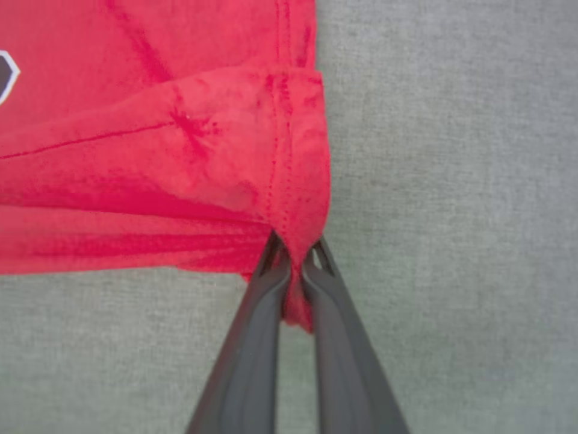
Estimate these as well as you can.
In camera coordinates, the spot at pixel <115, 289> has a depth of 133mm.
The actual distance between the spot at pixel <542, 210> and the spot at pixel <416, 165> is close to 64mm.
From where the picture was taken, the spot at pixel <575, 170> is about 136mm away.
